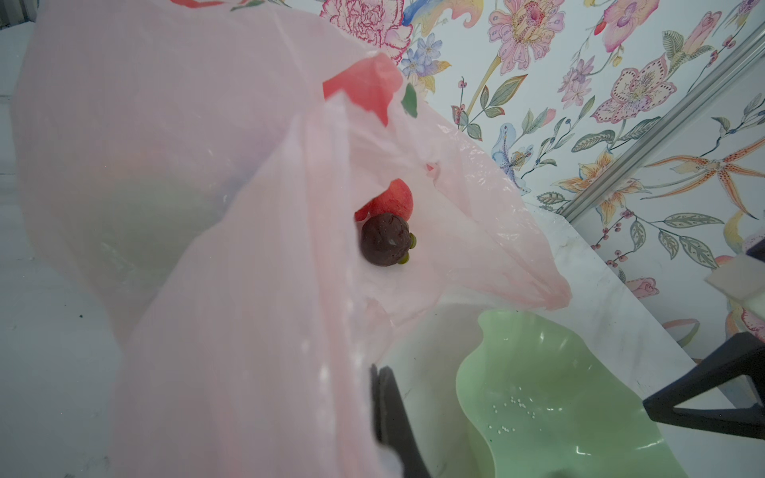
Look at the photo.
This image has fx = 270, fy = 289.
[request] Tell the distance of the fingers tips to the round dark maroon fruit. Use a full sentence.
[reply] The round dark maroon fruit sits 19.9 centimetres from the gripper's fingertips.
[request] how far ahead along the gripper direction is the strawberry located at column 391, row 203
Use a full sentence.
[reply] The approach-axis offset between the TCP and the strawberry located at column 391, row 203 is 23.8 centimetres.
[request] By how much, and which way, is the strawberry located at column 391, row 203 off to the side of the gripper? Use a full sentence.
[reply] The TCP must translate sideways to align with the strawberry located at column 391, row 203, by 1.9 centimetres right.
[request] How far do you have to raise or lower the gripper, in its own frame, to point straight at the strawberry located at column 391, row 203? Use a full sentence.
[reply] The gripper's vertical error to the strawberry located at column 391, row 203, expressed in its own frame, is 2.6 centimetres down.
